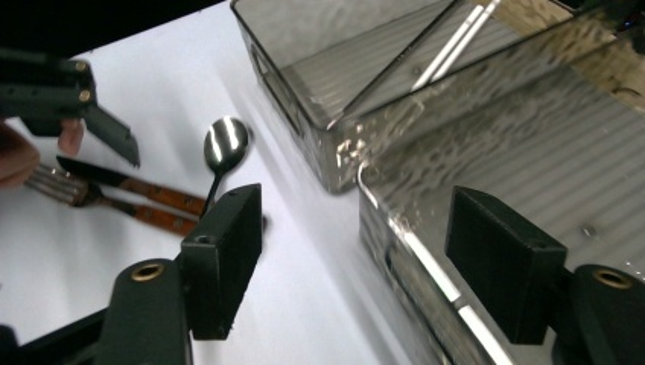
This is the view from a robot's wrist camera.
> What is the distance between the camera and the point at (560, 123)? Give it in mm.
254
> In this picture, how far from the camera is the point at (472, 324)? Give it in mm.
122
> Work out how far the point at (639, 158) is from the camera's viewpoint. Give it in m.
0.232
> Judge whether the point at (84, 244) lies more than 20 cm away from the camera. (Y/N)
Y.
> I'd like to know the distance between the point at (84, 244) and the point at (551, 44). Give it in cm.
35.8
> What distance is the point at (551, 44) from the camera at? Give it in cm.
21.7
